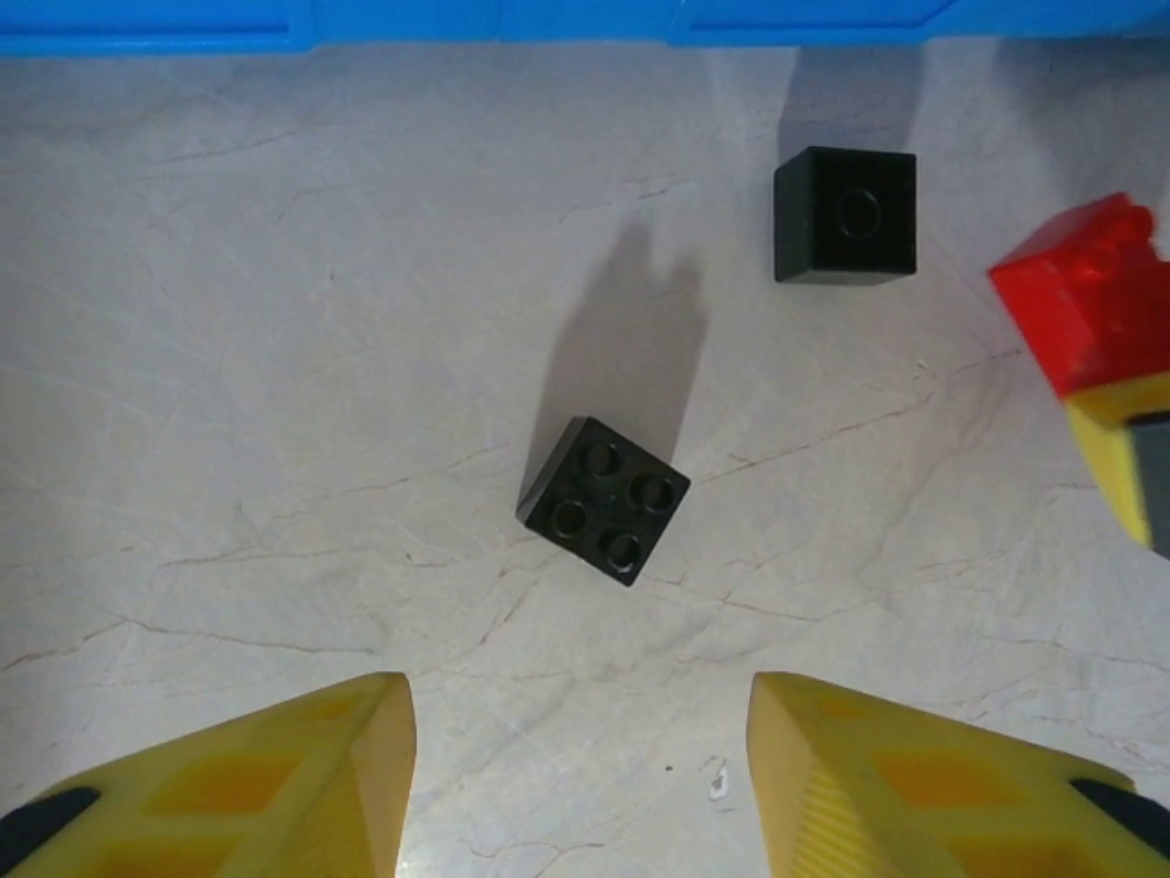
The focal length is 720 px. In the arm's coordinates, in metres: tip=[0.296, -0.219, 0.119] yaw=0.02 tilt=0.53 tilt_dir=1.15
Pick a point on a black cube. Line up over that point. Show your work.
Black cube: at (847, 211)
Where the gripper would land: (488, 582)
Gap right in the picture ≈ 0.090 m
Gap up in the picture ≈ 0.095 m
Picture right, in the arm's axes = (cos(yaw), sin(yaw)) = (cos(0.02), sin(0.02)) = (1.000, 0.020)
Picture up, in the arm's axes = (-sin(yaw), cos(yaw)) = (-0.020, 1.000)
Move = gap right × picture right + gap up × picture up = 0.090 × (1.000, 0.020) + 0.095 × (-0.020, 1.000) = (0.088, 0.097) m
New position = tip + move = (0.296, -0.219) + (0.088, 0.097) = (0.384, -0.122) m
Distance to move = √(0.088² + 0.097²) = 0.131 m
Lined up before the move (within 0.02 m)? 0.131 ≥ 0.02, so no
